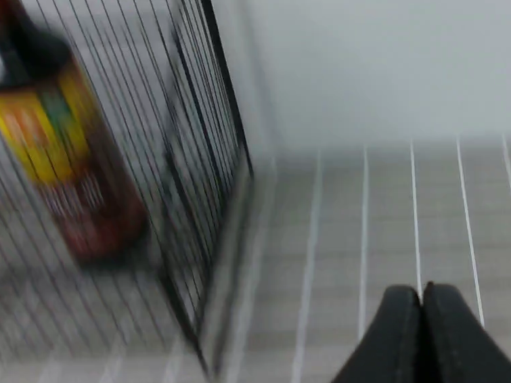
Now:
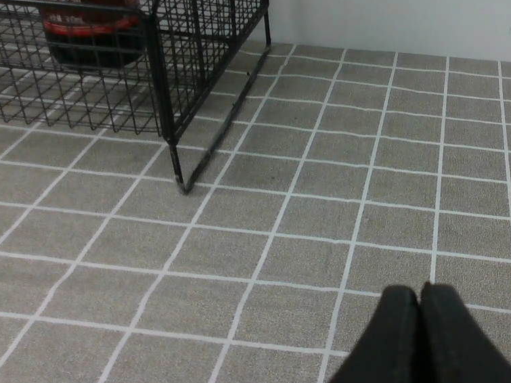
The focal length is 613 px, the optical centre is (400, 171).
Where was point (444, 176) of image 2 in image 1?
hidden
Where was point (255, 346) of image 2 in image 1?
out of view
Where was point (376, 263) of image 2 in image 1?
out of view
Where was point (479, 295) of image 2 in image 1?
out of view
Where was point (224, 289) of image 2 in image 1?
out of view
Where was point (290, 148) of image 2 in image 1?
[292, 302]
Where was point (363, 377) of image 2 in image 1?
on the gripper
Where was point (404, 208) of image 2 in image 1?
hidden
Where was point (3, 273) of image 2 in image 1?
out of view
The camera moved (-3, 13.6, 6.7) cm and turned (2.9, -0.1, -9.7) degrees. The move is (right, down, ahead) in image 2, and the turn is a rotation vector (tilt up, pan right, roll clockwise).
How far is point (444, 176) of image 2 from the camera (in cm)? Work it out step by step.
Same point in image 1: hidden, so can't triangulate
Depth by eye: about 42.9 cm
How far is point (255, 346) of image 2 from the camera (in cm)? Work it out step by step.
Same point in image 1: out of view, so can't triangulate
Depth by eye: about 30.0 cm
